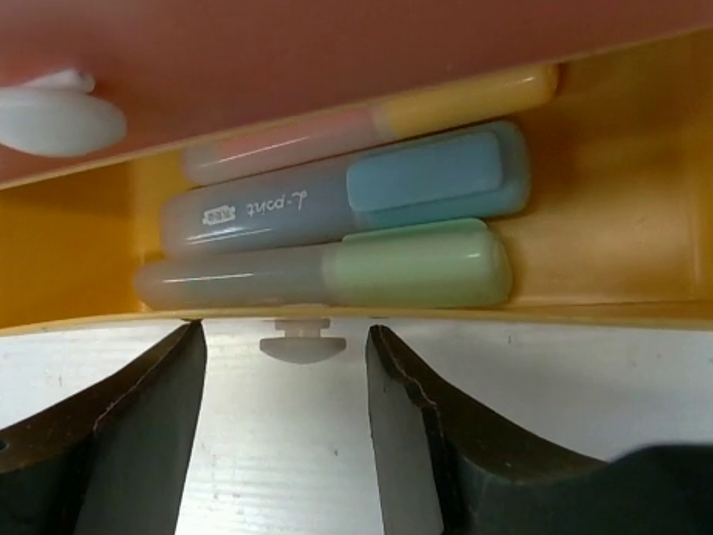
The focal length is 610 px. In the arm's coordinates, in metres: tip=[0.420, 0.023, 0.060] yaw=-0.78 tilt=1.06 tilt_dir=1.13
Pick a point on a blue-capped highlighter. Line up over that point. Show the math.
Blue-capped highlighter: pixel (347, 203)
Where the gripper would land: (360, 337)
Gap right in the picture: about 0.011 m (measured in the arm's xy plane; from this camera angle, the point appears left of the landing spot)
Gap up in the picture: about 0.036 m
Picture right, in the arm's axes = (cos(yaw), sin(yaw)) = (cos(-0.78), sin(-0.78)) = (0.711, -0.703)
Picture up, in the arm's axes = (-sin(yaw), cos(yaw)) = (0.703, 0.711)
Move = gap right * picture right + gap up * picture up = 0.011 * (0.711, -0.703) + 0.036 * (0.703, 0.711) = (0.033, 0.018) m
Target = tip + move = (0.420, 0.023) + (0.033, 0.018) = (0.453, 0.041) m
Length of the move = sqrt(0.033^2 + 0.018^2) = 0.038 m
Lined up before the move (within 0.02 m)? 0.038 >= 0.02, so no
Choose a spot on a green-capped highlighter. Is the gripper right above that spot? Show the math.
Green-capped highlighter: pixel (324, 277)
Where the gripper would land: (360, 337)
Gap right in the picture: about 0.005 m (measured in the arm's xy plane; from this camera angle, the point appears left of the landing spot)
Gap up in the picture: about 0.016 m
Picture right, in the arm's axes = (cos(yaw), sin(yaw)) = (cos(-0.78), sin(-0.78)) = (0.711, -0.703)
Picture up, in the arm's axes = (-sin(yaw), cos(yaw)) = (0.703, 0.711)
Move = gap right * picture right + gap up * picture up = 0.005 * (0.711, -0.703) + 0.016 * (0.703, 0.711) = (0.015, 0.008) m
Target = tip + move = (0.420, 0.023) + (0.015, 0.008) = (0.435, 0.031) m
Length of the move = sqrt(0.015^2 + 0.008^2) = 0.017 m
Lined up (within 0.02 m)? 0.017 < 0.02, so yes
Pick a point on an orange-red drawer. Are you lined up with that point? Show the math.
Orange-red drawer: pixel (354, 2)
Where the gripper would land: (360, 337)
Gap right in the picture: about 0.053 m
Gap up in the picture: about 0.041 m
Picture right, in the arm's axes = (cos(yaw), sin(yaw)) = (cos(-0.78), sin(-0.78)) = (0.711, -0.703)
Picture up, in the arm's axes = (-sin(yaw), cos(yaw)) = (0.703, 0.711)
Move = gap right * picture right + gap up * picture up = 0.053 * (0.711, -0.703) + 0.041 * (0.703, 0.711) = (0.067, -0.008) m
Target = tip + move = (0.420, 0.023) + (0.067, -0.008) = (0.487, 0.015) m
Length of the move = sqrt(0.067^2 + (-0.008)^2) = 0.067 m
Lined up (within 0.02 m)? 0.067 >= 0.02, so no
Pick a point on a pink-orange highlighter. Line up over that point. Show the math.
Pink-orange highlighter: pixel (370, 126)
Where the gripper would land: (360, 337)
Gap right in the picture: about 0.019 m
Gap up in the picture: about 0.053 m
Picture right, in the arm's axes = (cos(yaw), sin(yaw)) = (cos(-0.78), sin(-0.78)) = (0.711, -0.703)
Picture up, in the arm's axes = (-sin(yaw), cos(yaw)) = (0.703, 0.711)
Move = gap right * picture right + gap up * picture up = 0.019 * (0.711, -0.703) + 0.053 * (0.703, 0.711) = (0.051, 0.024) m
Target = tip + move = (0.420, 0.023) + (0.051, 0.024) = (0.471, 0.047) m
Length of the move = sqrt(0.051^2 + 0.024^2) = 0.056 m
Lined up before the move (within 0.02 m)? 0.056 >= 0.02, so no
